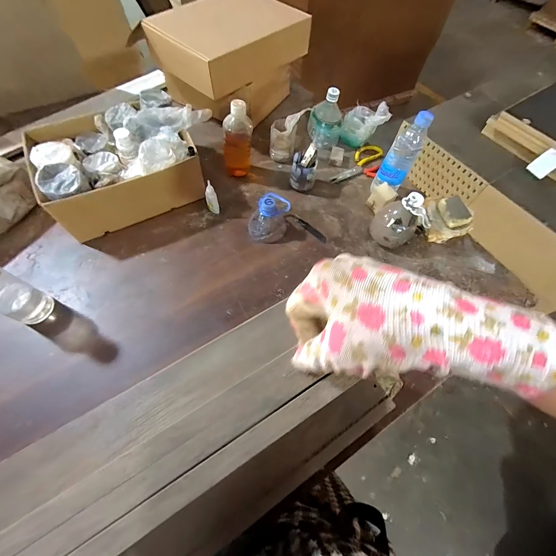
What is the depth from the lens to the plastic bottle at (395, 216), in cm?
61.5
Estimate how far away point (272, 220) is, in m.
0.591
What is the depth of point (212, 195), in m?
0.638
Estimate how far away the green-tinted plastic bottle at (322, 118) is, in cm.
76.2
